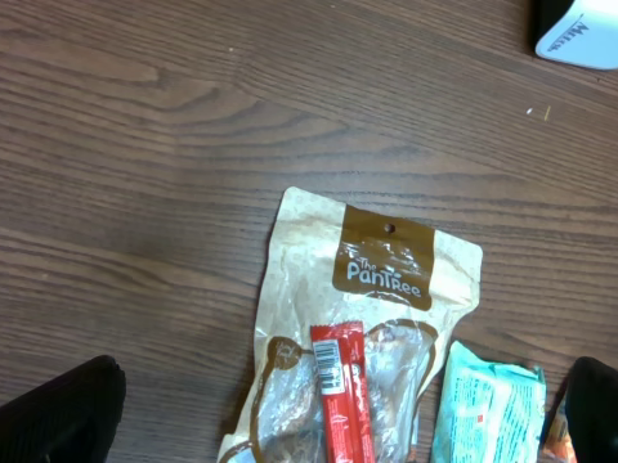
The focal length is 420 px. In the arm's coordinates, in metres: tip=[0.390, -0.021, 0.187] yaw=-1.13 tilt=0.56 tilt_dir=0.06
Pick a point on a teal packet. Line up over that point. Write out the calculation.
Teal packet: at (491, 409)
Where the gripper would land: (275, 301)
Offset right in the image ≈ 0.148 m
Offset up in the image ≈ -0.075 m
Image right, in the arm's axes = (cos(yaw), sin(yaw)) = (cos(-1.13), sin(-1.13)) = (0.427, -0.904)
Image up, in the arm's axes = (-sin(yaw), cos(yaw)) = (0.904, 0.427)
Move = offset right × image right + offset up × image up = 0.148 × (0.427, -0.904) + (-0.075) × (0.904, 0.427) = (-0.005, -0.166) m
Goal = tip + move = (0.390, -0.021) + (-0.005, -0.166) = (0.385, -0.187) m
Distance to move = √((-0.005)² + (-0.166)²) = 0.166 m
Lined up before moving (within 0.02 m)? 0.166 ≥ 0.02, so no
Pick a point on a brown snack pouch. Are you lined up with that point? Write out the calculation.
Brown snack pouch: at (366, 268)
Where the gripper would land: (275, 301)
Offset right in the image ≈ 0.057 m
Offset up in the image ≈ 0.022 m
Image right, in the arm's axes = (cos(yaw), sin(yaw)) = (cos(-1.13), sin(-1.13)) = (0.427, -0.904)
Image up, in the arm's axes = (-sin(yaw), cos(yaw)) = (0.904, 0.427)
Move = offset right × image right + offset up × image up = 0.057 × (0.427, -0.904) + 0.022 × (0.904, 0.427) = (0.044, -0.042) m
Goal = tip + move = (0.390, -0.021) + (0.044, -0.042) = (0.434, -0.063) m
Distance to move = √(0.044² + (-0.042)²) = 0.061 m
Lined up (within 0.02 m)? 0.061 ≥ 0.02, so no
